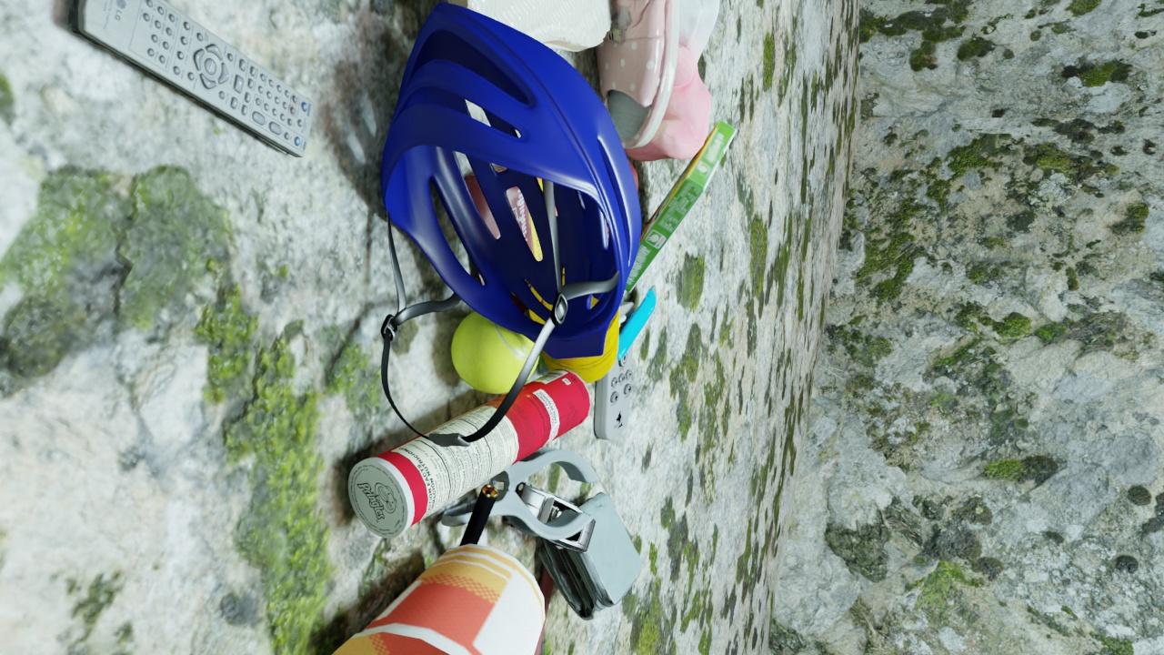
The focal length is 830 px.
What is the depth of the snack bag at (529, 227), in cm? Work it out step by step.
Edges: (466, 189), (639, 178)
Physical span across the line of sight ≈ 14.8 cm
Apparent span = sqrt((639 - 466)^2 + (189 - 178)^2) = 173 px
Depth = focal length * physical span / apparent span = 830 * 14.8 / 173 = 71.0 cm
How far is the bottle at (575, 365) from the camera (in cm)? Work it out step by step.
Edges: (616, 273), (584, 381)
Physical span across the line of sight ≈ 9.6 cm
Apparent span = sqrt((616 - 584)^2 + (381 - 273)^2) = 113 px
Depth = focal length * physical span / apparent span = 830 * 9.6 / 113 = 70.5 cm
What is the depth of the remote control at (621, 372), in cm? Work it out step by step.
Edges: (625, 302), (613, 441)
Physical span across the line of sight ≈ 15.6 cm
Apparent span = sqrt((625 - 613)^2 + (441 - 302)^2) = 140 px
Depth = focal length * physical span / apparent span = 830 * 15.6 / 140 = 92.5 cm
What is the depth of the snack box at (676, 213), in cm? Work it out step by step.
Edges: (734, 127), (625, 285)
Physical span across the line of sight ≈ 20.8 cm
Apparent span = sqrt((734 - 625)^2 + (285 - 127)^2) = 192 px
Depth = focal length * physical span / apparent span = 830 * 20.8 / 192 = 89.9 cm
